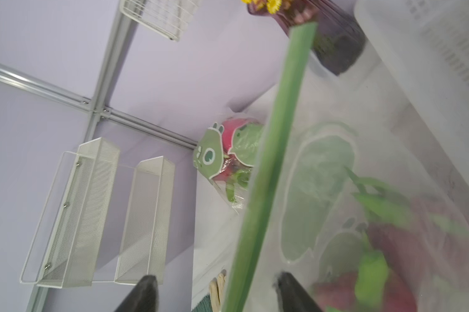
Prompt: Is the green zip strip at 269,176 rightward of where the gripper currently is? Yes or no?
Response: yes

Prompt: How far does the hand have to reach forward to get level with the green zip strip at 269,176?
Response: ~23 millimetres

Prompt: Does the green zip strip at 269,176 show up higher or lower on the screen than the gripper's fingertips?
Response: higher

